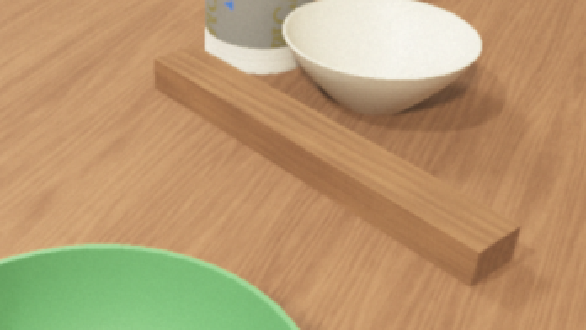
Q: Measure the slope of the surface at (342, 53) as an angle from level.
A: 46°
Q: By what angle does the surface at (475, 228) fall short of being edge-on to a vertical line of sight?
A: 90°
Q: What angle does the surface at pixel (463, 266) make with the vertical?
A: 0°
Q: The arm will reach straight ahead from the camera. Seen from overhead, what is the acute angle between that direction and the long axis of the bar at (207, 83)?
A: 46°
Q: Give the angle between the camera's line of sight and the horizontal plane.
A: 33°
